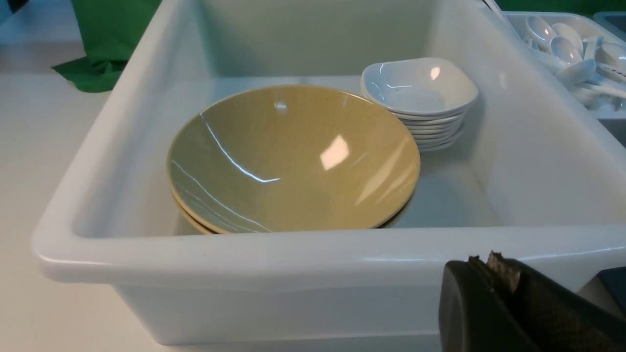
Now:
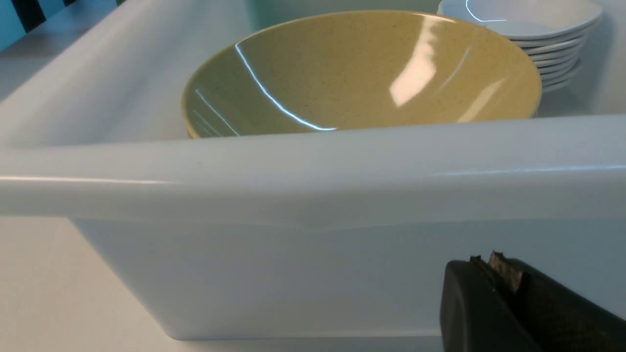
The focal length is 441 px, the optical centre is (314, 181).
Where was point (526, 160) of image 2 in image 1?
[386, 256]
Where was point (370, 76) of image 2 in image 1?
[307, 135]
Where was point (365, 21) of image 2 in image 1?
[304, 93]
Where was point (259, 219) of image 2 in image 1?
[241, 287]
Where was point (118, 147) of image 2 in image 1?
[152, 241]
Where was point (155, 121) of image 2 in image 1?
[143, 181]
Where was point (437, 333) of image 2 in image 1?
[347, 336]
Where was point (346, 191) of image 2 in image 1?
[291, 273]
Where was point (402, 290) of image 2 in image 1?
[324, 313]
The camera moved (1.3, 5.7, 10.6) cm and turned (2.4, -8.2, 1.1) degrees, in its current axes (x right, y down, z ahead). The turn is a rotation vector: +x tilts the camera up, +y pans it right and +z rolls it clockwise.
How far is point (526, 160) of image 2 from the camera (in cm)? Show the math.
In image 1: (386, 256)
Lens distortion: small
Without the rotation = (386, 256) rotated by (-2.4, 8.2, -1.1) degrees = (455, 276)
Parallax in y = 276 − 160 = 116 px
Pixels from centre = 276 − 181 = 95 px
Depth = (focal length × move down − pixels from centre × move ahead) / parallax = (441 × 5.7 − 95 × 10.6) / 116 = (2513.7 − 1007) / 116 = 1506.7 / 116 = 13.0 cm
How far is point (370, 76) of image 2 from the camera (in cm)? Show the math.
In image 1: (307, 135)
Lens distortion: small
Without the rotation = (307, 135) rotated by (-2.4, 8.2, -1.1) degrees = (370, 153)
Parallax in y = 153 − 76 = 77 px
Pixels from centre = 153 − 181 = -28 px
Depth = (focal length × move down − pixels from centre × move ahead) / parallax = (441 × 5.7 − (-28) × 10.6) / 77 = (2513.7 − (-296.8)) / 77 = 2810.5 / 77 = 36.5 cm
